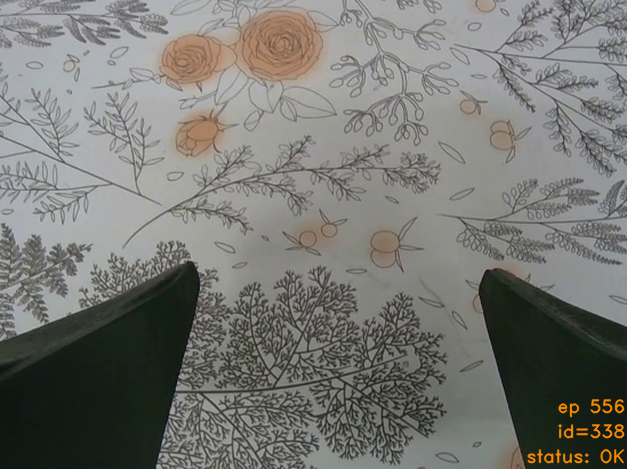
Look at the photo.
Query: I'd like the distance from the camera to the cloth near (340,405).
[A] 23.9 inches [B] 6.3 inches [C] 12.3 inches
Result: [B] 6.3 inches
